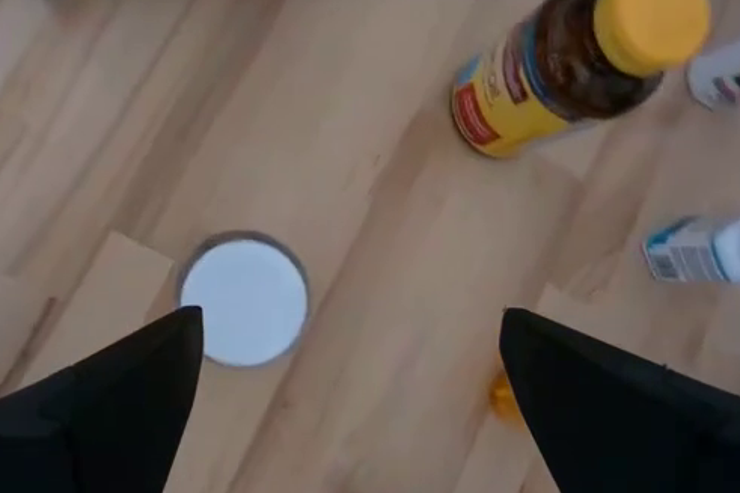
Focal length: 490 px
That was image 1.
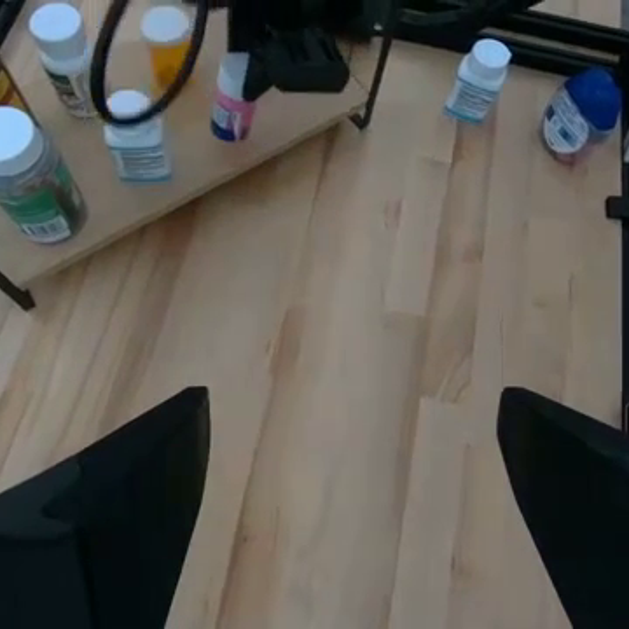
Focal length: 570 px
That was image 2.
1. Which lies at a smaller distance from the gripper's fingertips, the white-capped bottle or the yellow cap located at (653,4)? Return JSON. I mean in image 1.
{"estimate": "yellow cap"}
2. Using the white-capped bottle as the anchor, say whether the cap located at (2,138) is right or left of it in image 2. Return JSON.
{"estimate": "left"}
